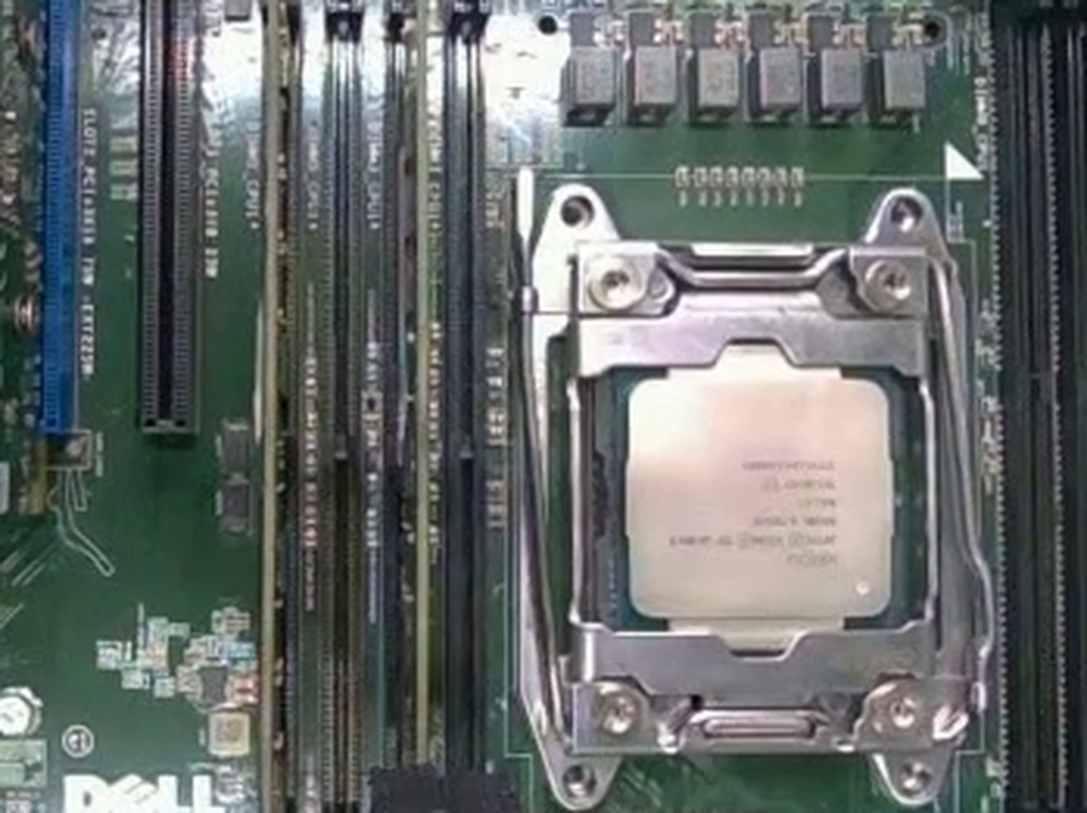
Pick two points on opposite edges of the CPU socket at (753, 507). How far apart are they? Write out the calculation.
True span ≈ 8.3 cm
Edges: (753, 244), (753, 755)
Apparent span = 755 - 244 = 511 px
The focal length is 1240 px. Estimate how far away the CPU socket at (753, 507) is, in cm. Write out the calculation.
Depth = focal length * true span / apparent span = 1240 * 8.3 / 511 = 20.1 cm
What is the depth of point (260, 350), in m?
0.195
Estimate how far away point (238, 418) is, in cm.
20.5
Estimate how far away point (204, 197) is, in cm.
20.6
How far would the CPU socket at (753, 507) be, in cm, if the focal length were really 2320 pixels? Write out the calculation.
Depth = focal length * true span / apparent span = 2320 * 8.3 / 511 = 37.7 cm
